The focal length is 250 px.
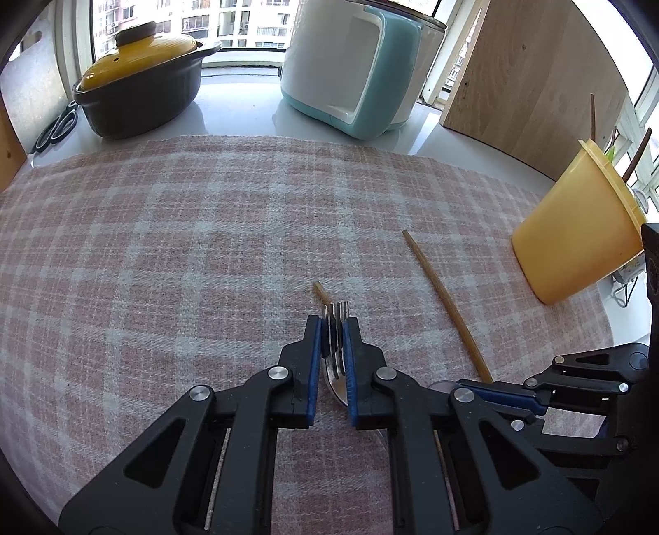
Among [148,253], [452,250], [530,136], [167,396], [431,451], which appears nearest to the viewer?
[431,451]

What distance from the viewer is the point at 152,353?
105mm

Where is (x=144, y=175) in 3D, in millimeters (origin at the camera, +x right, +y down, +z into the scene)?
(-155, -71, 161)

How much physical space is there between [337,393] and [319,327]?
40 millimetres

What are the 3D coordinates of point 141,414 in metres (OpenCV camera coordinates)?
(-0.099, 0.081, 0.086)

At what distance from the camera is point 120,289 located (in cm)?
11.6

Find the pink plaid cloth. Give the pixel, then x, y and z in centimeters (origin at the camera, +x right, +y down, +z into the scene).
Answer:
(165, 255), at (-10.3, -0.3, 13.4)

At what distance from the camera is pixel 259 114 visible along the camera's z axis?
0.781 ft

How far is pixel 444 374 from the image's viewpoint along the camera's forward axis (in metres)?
0.136

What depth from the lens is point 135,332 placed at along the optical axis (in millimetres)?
107

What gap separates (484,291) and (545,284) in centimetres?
8.1

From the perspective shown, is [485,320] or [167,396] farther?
[485,320]

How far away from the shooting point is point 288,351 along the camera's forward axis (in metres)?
0.092

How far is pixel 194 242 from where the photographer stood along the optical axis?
0.144 metres

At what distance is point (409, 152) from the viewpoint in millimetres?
256

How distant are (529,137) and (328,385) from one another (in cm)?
53.5

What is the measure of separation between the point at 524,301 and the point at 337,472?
8.23 inches

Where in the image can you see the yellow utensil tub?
(577, 247)

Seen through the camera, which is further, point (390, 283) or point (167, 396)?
point (390, 283)
